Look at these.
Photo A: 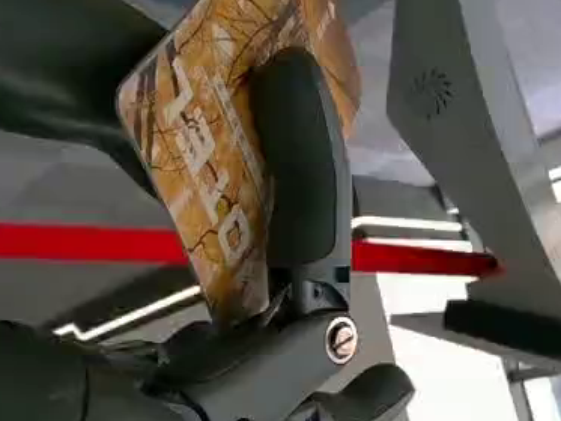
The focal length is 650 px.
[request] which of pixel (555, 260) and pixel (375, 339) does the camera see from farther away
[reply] pixel (375, 339)
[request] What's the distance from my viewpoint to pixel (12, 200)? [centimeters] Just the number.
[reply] 272
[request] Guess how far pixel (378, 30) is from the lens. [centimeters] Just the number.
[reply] 200
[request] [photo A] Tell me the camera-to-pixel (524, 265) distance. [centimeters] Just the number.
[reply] 110
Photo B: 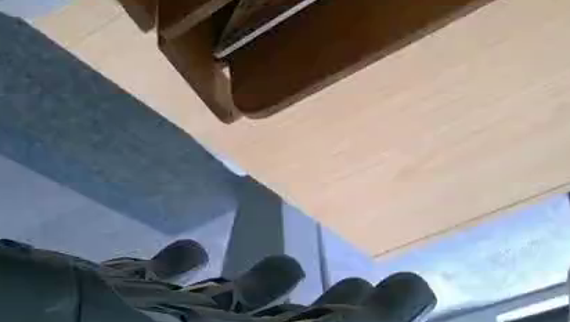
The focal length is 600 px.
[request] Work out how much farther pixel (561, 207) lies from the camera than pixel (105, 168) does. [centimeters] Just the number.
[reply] 70
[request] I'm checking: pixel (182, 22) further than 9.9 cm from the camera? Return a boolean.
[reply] True
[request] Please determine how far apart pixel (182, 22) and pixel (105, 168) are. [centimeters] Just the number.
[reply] 167
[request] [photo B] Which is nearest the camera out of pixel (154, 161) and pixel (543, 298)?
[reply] pixel (154, 161)
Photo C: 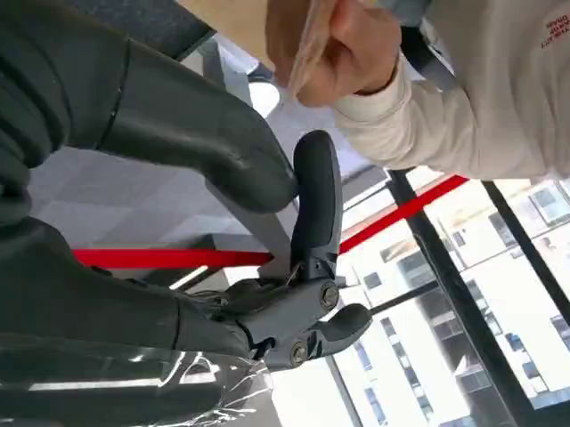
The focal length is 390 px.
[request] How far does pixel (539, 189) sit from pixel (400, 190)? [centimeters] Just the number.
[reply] 115
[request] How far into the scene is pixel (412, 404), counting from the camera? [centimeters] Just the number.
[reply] 335
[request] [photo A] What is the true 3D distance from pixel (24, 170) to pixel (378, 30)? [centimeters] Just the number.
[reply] 140
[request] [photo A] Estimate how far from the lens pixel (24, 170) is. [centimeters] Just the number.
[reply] 246
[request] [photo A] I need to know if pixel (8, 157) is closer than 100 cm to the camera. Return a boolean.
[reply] False
